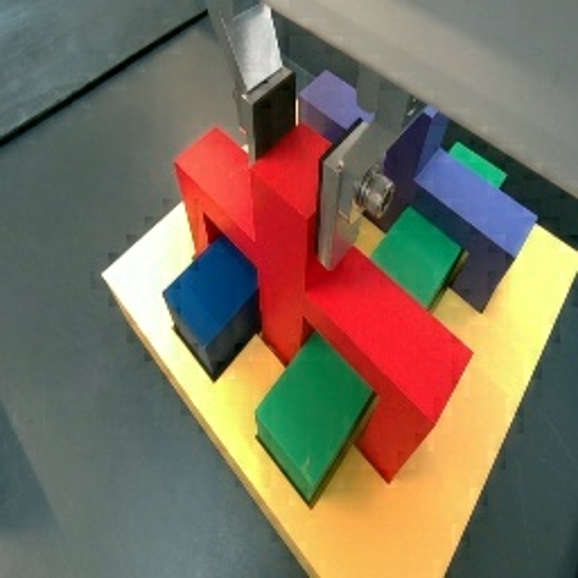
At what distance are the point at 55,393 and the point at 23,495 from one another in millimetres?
51

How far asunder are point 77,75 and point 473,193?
41.3 centimetres

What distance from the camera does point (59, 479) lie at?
229mm

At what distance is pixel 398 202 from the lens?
22.5cm

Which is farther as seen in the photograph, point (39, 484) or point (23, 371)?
point (23, 371)

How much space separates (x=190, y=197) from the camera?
192mm

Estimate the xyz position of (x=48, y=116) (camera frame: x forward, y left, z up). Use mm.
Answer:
(387, 260, 144)

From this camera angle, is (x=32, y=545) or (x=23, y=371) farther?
(x=23, y=371)

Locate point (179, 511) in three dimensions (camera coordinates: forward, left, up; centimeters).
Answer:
(22.1, 6.5, -10.5)

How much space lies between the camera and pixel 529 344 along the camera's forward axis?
20.9 cm

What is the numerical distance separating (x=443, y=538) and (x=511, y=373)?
8.4 cm

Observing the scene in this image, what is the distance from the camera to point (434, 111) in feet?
0.61

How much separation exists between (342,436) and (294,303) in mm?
50

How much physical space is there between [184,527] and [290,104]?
0.20 m

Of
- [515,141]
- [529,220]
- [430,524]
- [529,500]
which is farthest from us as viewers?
[529,500]

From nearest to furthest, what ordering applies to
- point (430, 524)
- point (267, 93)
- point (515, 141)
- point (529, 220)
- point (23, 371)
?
1. point (515, 141)
2. point (267, 93)
3. point (430, 524)
4. point (529, 220)
5. point (23, 371)

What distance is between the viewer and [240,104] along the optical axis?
0.13 metres

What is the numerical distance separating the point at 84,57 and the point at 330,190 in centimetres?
40.9

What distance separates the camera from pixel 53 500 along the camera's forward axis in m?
0.22

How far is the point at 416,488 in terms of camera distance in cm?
17.6

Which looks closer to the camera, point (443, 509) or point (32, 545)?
point (443, 509)

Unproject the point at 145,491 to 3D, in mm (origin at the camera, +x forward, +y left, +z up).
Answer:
(226, 88, -98)

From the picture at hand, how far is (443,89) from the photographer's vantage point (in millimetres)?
65
